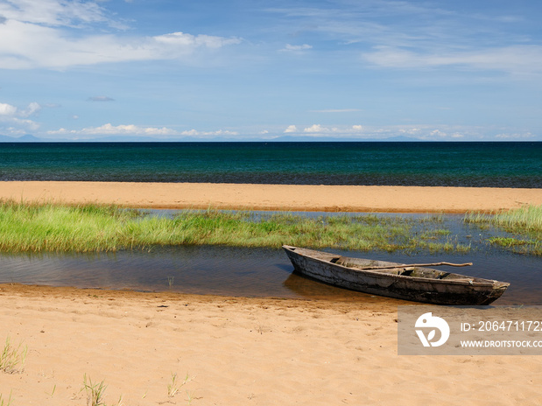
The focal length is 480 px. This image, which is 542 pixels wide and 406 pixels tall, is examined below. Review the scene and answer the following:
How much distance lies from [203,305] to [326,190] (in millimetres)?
25569

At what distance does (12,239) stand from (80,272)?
13.9ft

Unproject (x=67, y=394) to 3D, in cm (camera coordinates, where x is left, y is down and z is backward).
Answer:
(227, 214, -537)

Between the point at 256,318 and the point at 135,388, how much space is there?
3.98 metres

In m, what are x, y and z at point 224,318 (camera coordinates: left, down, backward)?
(0.91, 2.26, -9.50)

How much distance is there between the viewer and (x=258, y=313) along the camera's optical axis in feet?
32.7

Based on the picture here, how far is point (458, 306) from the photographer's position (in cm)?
1114

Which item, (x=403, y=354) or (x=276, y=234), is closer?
(x=403, y=354)

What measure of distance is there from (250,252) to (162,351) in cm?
953

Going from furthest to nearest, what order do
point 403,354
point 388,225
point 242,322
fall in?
point 388,225, point 242,322, point 403,354

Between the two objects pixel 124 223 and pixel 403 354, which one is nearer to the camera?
pixel 403 354

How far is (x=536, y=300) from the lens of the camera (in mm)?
11713

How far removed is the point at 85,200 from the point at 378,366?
24.0 metres

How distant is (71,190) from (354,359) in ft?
101

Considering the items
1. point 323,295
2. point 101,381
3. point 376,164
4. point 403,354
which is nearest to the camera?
point 101,381

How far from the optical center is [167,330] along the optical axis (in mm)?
8466

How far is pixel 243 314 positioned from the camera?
32.3 ft

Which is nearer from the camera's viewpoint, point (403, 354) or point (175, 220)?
point (403, 354)

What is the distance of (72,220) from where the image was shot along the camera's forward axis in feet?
58.5

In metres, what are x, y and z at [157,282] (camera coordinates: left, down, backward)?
(3.08, 2.14, -13.03)

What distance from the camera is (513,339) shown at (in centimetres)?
866

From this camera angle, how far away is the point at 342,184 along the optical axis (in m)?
45.2

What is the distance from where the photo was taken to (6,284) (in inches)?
479
